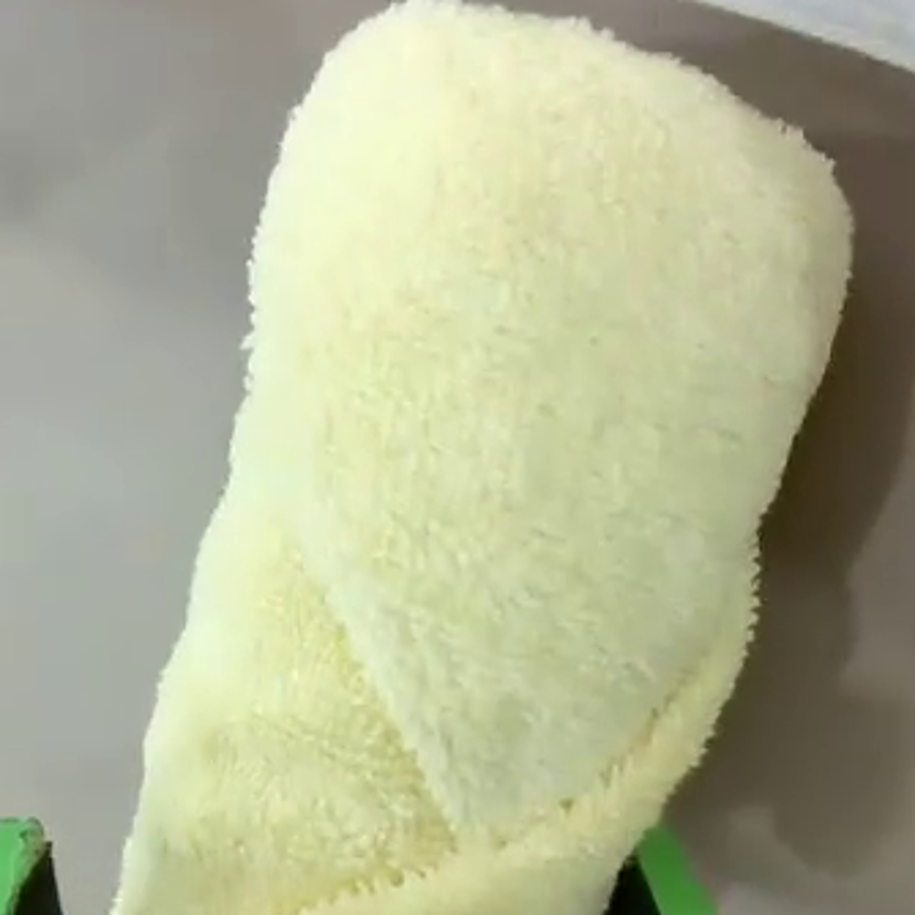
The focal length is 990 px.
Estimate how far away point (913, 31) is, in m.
0.12
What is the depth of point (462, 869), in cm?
12.1
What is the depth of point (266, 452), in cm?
13.1
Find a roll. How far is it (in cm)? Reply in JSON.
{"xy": [506, 550], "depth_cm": 11.5}
